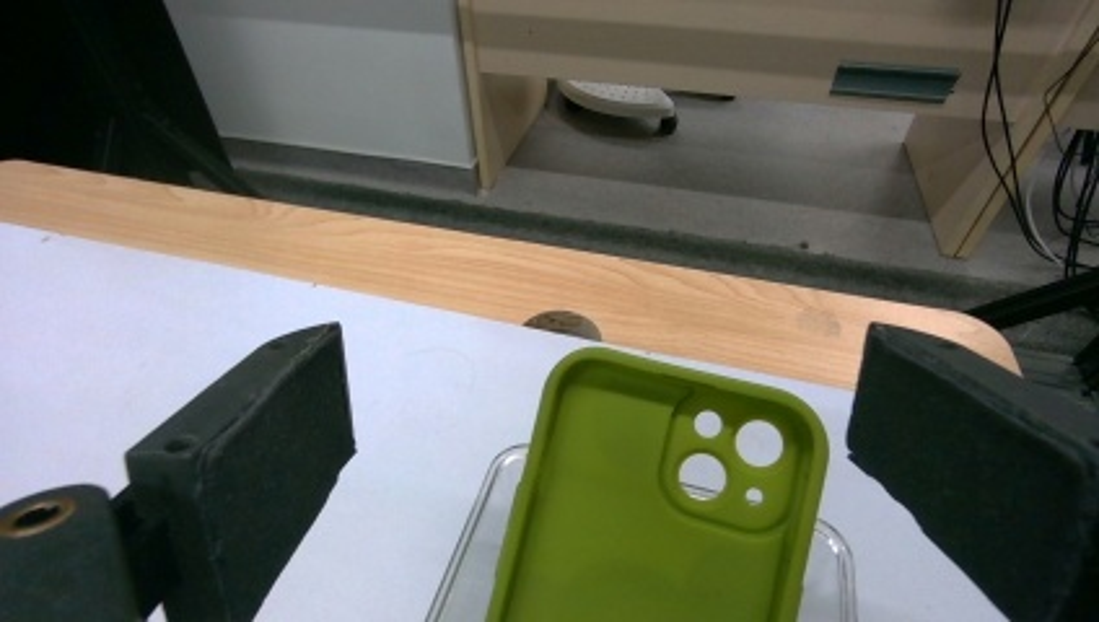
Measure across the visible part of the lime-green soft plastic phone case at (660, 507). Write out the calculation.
True span ≈ 7.5 cm
Edge pixels: (523, 480), (810, 537)
Span in the image = √((810 − 523)² + (537 − 480)²) = 293 px
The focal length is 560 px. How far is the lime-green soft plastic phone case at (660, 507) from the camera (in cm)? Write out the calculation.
Depth = focal length × true span / span in the image = 560 × 7.5 / 293 = 14.3 cm
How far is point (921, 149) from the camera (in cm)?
155.1
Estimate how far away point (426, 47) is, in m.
1.31
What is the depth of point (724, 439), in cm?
15.6
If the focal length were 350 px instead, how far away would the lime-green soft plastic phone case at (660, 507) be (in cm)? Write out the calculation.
Depth = focal length × true span / span in the image = 350 × 7.5 / 293 = 9.0 cm
